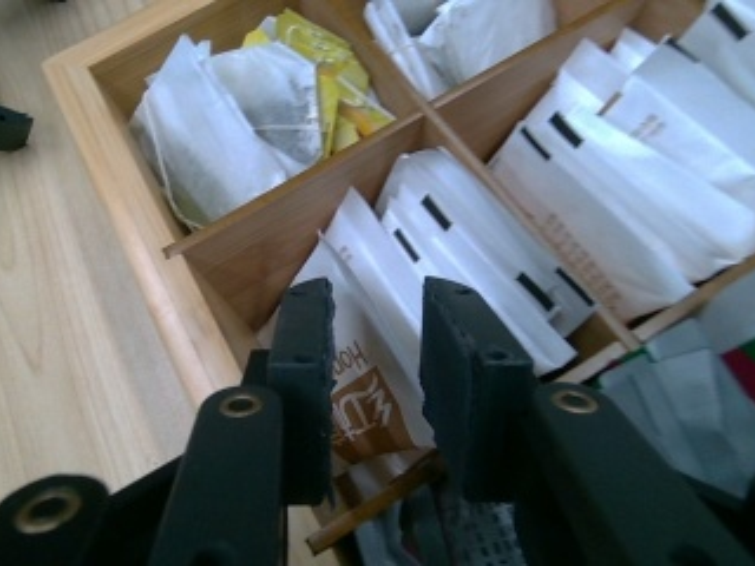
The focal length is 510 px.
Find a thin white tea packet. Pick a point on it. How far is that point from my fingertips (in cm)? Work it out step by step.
Where the fingertips would meet: at (372, 312), depth ≈ 11.2 cm
Thin white tea packet: at (428, 180), depth ≈ 12.0 cm
Ahead = object depth - fingertip depth = 12.0 - 11.2 = 0.8 cm
Right of the fingertips ≈ 1.4 cm
Down from the fingertips ≈ -3.0 cm
Total distance = √(ahead² + right² + down²) = √(0.8² + 1.4² + (-3.0)²) = 3.4 cm
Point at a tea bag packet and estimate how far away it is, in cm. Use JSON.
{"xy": [734, 53], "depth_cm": 11.7}
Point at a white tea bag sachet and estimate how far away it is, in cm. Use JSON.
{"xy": [265, 74], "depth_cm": 14.2}
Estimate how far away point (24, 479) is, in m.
0.178
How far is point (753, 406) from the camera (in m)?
0.093
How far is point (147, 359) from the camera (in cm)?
18.8
